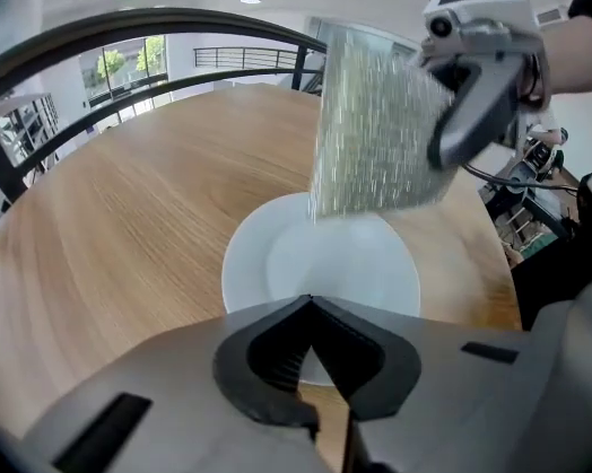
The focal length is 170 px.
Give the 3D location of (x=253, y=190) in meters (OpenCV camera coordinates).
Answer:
(-0.047, -0.050, 0.180)

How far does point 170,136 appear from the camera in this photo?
0.738 ft

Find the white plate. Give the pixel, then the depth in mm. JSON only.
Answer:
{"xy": [341, 269], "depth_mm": 140}

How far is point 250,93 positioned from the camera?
15.98 inches

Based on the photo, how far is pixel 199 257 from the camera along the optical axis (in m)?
0.131

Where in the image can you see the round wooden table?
[144,201]

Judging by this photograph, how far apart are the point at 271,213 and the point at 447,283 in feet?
0.631

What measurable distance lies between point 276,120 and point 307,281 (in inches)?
12.60

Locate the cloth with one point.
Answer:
(375, 139)

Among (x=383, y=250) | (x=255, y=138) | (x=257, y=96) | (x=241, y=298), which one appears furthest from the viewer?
(x=257, y=96)

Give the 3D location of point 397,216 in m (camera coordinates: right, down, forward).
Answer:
(0.120, -0.023, 0.182)

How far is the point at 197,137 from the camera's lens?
229 mm

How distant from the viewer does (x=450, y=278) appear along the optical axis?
140 mm

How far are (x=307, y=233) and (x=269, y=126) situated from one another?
0.241m

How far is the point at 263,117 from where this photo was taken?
11.68 inches

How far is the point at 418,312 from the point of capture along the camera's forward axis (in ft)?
0.392

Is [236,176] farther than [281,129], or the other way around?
[281,129]

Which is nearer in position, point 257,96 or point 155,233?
point 155,233

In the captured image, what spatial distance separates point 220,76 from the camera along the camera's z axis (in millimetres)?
484

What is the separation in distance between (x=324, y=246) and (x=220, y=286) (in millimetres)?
89
